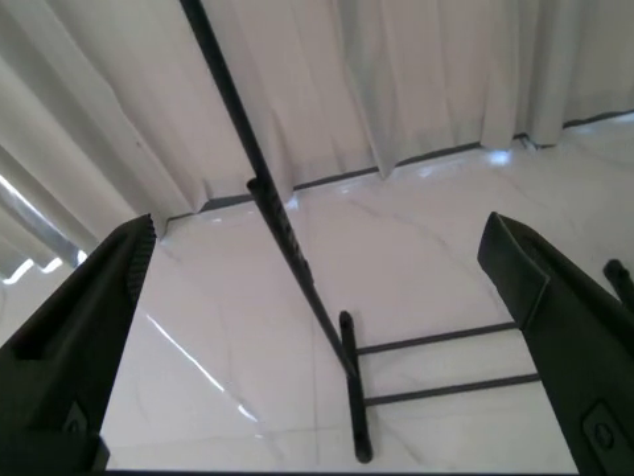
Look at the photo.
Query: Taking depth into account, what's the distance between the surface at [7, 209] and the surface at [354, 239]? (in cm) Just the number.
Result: 130
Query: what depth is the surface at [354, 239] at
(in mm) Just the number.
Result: 1459
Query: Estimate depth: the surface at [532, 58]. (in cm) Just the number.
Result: 132
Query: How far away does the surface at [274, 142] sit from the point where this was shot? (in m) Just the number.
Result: 1.50
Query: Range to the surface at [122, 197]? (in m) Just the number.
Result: 1.52
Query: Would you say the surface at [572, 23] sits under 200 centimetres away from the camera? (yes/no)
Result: yes
